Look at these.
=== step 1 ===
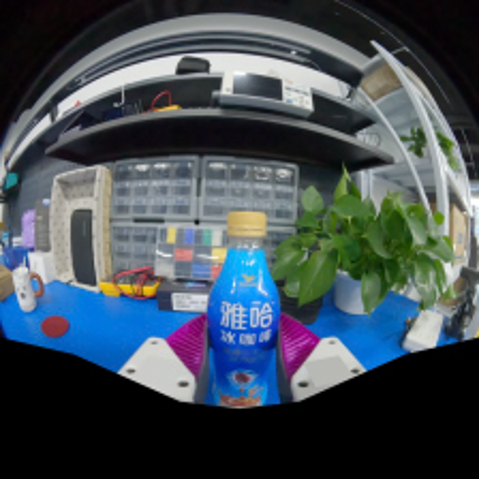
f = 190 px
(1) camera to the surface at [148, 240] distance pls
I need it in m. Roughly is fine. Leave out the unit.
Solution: 0.49
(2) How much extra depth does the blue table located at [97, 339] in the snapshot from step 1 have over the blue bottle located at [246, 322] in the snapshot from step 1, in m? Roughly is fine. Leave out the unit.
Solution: 0.11
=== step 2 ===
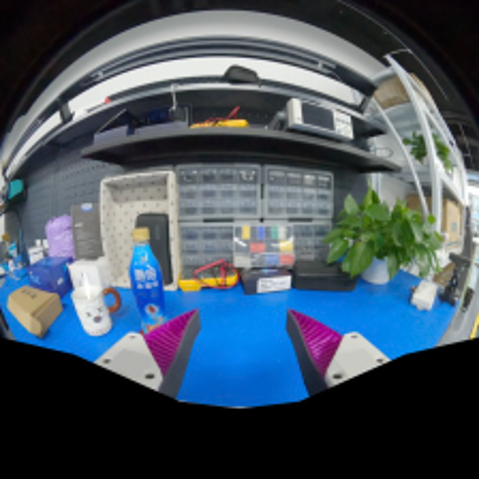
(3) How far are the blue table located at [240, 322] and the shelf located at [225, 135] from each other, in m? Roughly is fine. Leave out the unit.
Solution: 0.46
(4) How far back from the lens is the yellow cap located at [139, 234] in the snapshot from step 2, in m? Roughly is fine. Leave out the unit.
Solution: 0.27
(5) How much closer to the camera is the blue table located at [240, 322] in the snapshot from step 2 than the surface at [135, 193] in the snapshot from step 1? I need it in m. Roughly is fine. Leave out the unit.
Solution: 0.08
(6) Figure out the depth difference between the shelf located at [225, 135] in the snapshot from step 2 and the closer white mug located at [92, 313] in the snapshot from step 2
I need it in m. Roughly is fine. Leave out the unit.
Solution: 0.18
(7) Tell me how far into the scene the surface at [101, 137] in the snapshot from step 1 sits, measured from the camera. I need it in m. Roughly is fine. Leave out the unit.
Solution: 0.36
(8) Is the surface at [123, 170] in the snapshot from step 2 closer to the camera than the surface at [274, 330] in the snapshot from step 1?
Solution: No.
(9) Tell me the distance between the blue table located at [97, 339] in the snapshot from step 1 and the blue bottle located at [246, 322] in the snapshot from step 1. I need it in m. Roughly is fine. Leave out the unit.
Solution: 0.31
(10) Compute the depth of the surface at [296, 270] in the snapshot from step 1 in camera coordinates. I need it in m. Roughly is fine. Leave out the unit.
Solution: 0.32
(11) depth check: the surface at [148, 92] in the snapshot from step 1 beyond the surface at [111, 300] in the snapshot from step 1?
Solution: Yes.
